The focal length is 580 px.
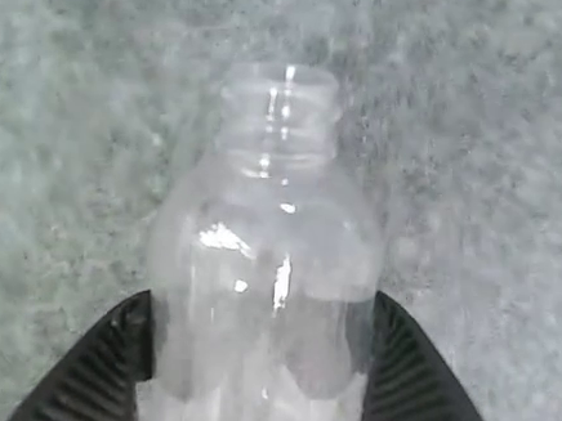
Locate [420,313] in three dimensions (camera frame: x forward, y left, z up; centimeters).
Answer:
(21.3, -5.1, -3.8)

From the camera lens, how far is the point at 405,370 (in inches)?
4.20

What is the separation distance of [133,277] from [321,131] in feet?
0.252

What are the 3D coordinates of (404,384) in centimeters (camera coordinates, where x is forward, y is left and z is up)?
(10.3, -2.2, -3.1)

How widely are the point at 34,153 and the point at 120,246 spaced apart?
38 millimetres

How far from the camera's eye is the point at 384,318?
0.409ft

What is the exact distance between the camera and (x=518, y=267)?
0.710 ft

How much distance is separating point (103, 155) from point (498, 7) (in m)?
0.134

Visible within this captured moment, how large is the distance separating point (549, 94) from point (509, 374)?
0.353ft

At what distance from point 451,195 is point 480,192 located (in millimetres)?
11

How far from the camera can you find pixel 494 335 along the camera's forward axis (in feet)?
0.729

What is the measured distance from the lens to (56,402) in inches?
3.71

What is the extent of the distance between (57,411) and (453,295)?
0.157 meters

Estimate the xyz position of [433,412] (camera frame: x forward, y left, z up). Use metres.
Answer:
(0.095, -0.025, -0.033)

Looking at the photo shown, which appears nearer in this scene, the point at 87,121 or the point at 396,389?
the point at 396,389

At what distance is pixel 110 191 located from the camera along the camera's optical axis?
0.180 metres

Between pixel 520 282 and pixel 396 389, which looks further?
pixel 520 282

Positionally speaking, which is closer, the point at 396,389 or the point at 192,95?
the point at 396,389

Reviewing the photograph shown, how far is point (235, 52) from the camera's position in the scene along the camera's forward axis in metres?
0.176

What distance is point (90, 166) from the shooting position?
177 millimetres

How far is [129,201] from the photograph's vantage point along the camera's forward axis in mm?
182
